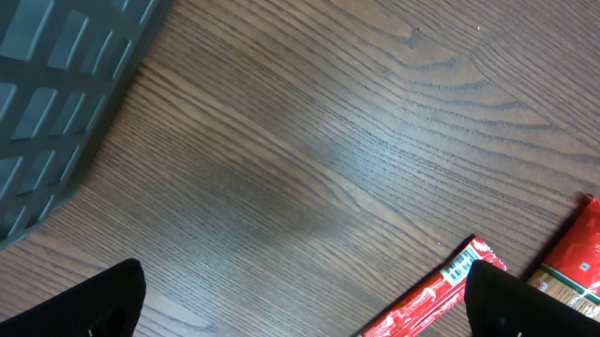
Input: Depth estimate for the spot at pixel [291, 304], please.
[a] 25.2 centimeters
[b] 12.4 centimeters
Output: a
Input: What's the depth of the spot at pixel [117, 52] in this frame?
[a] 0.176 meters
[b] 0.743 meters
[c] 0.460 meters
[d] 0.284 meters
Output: a
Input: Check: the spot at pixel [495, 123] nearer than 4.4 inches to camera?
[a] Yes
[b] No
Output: b
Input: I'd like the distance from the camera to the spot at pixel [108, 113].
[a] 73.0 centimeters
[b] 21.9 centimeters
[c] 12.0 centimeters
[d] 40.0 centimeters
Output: b
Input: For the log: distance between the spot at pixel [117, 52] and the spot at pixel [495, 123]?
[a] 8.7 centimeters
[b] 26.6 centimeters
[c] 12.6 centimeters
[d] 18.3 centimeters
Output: b
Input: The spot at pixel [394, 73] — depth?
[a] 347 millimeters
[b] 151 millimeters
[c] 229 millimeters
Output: c
